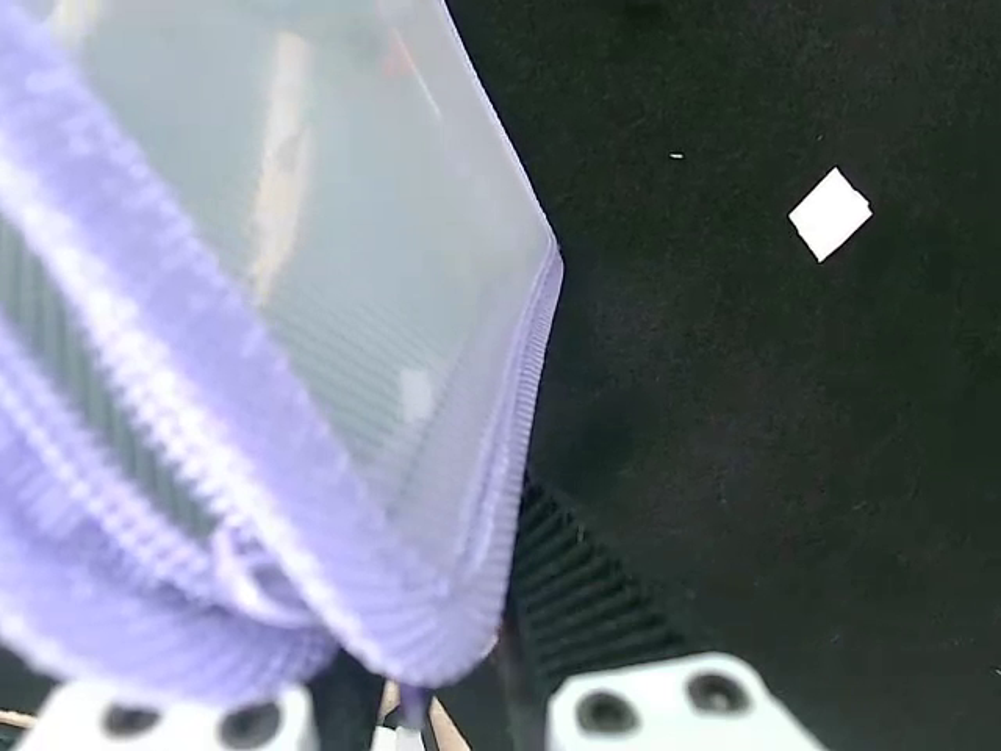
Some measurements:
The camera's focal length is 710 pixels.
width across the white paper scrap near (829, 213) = 25 millimetres
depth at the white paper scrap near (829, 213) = 251 millimetres
